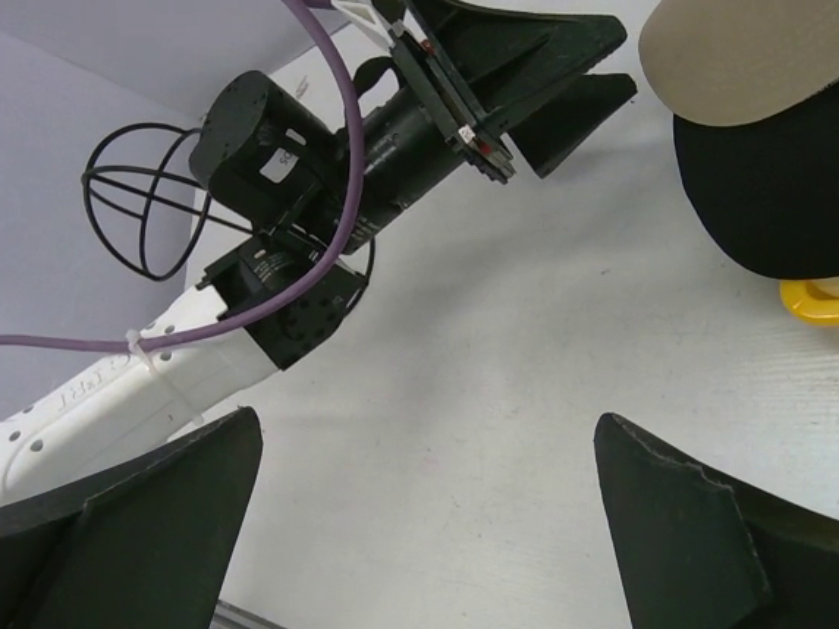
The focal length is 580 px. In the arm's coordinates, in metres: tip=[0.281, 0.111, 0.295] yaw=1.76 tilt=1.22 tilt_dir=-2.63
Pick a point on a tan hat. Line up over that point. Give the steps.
Tan hat: pixel (729, 62)
Where the gripper would land: (731, 463)
Gap right in the image ~ 0.049 m
Gap up in the image ~ 0.184 m
Image right, in the arm's axes = (cos(yaw), sin(yaw)) = (cos(1.76), sin(1.76)) = (-0.188, 0.982)
Image up, in the arm's axes = (-sin(yaw), cos(yaw)) = (-0.982, -0.188)
Move = gap right * image right + gap up * image up = 0.049 * (-0.188, 0.982) + 0.184 * (-0.982, -0.188) = (-0.190, 0.014) m
Goal = tip + move = (0.281, 0.111) + (-0.190, 0.014) = (0.091, 0.125) m
Distance to move = sqrt((-0.190)**2 + 0.014**2) = 0.191 m
Already lined up (within 0.02 m)? 0.191 >= 0.02, so no
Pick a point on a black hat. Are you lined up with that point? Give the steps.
Black hat: pixel (807, 191)
Where the gripper would land: (731, 463)
Gap right in the image ~ 0.070 m
Gap up in the image ~ 0.120 m
Image right, in the arm's axes = (cos(yaw), sin(yaw)) = (cos(1.76), sin(1.76)) = (-0.188, 0.982)
Image up, in the arm's axes = (-sin(yaw), cos(yaw)) = (-0.982, -0.188)
Move = gap right * image right + gap up * image up = 0.070 * (-0.188, 0.982) + 0.120 * (-0.982, -0.188) = (-0.131, 0.046) m
Goal = tip + move = (0.281, 0.111) + (-0.131, 0.046) = (0.150, 0.157) m
Distance to move = sqrt((-0.131)**2 + 0.046**2) = 0.139 m
Lined up (within 0.02 m)? 0.139 >= 0.02, so no
